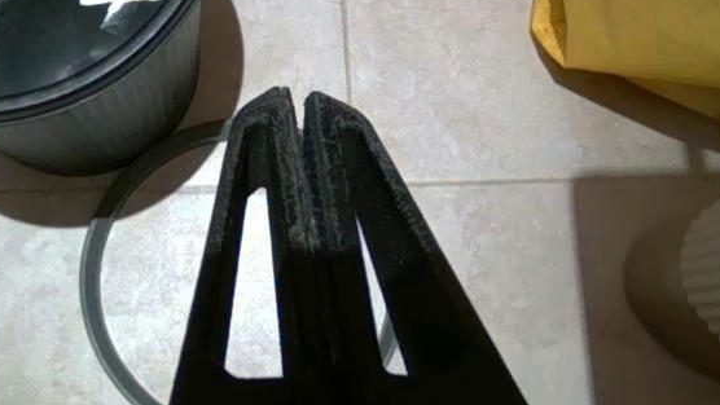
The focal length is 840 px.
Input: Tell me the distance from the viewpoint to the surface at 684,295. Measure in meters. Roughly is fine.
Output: Approximately 0.61 m
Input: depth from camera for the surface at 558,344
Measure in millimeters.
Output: Approximately 682 mm
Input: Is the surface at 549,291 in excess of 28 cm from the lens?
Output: Yes
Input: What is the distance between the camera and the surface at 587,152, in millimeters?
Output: Approximately 712 mm
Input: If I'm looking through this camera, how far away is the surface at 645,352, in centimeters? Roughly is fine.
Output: Approximately 69 cm
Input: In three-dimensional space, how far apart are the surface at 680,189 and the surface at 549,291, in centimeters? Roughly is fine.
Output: Approximately 14 cm
